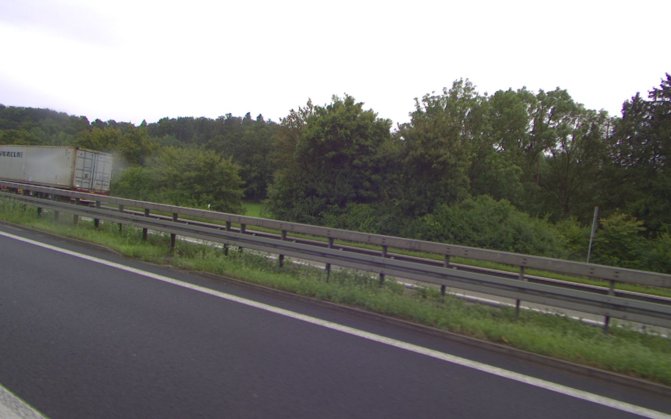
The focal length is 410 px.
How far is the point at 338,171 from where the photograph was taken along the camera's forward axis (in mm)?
28939

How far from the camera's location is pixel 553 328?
639 centimetres

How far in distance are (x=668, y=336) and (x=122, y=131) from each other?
5784cm

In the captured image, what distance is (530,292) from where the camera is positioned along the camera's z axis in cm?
659

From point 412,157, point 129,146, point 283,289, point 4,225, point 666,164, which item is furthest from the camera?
point 129,146

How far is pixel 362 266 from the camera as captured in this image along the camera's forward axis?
8.21 m

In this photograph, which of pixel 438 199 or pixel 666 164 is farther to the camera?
pixel 666 164

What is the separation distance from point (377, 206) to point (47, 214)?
714 inches

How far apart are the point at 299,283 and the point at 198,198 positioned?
33.8 meters

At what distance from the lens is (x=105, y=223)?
49.7 ft

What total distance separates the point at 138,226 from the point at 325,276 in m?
6.46

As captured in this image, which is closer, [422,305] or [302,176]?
[422,305]

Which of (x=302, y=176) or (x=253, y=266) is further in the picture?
(x=302, y=176)

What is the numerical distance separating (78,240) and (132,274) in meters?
5.20

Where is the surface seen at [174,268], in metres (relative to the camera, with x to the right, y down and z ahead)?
(-3.77, 1.35, 9.77)

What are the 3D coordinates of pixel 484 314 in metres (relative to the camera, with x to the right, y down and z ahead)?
(2.75, 1.86, 7.42)

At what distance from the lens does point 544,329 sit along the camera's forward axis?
21.1ft

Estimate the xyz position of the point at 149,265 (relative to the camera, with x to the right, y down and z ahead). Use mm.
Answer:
(-4360, 1282, 9823)

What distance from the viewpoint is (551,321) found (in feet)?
22.5

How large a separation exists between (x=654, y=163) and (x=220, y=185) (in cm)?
4473

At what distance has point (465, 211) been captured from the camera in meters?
24.2

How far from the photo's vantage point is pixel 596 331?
6241 millimetres

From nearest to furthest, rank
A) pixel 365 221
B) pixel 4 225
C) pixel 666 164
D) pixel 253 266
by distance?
pixel 253 266 < pixel 4 225 < pixel 365 221 < pixel 666 164
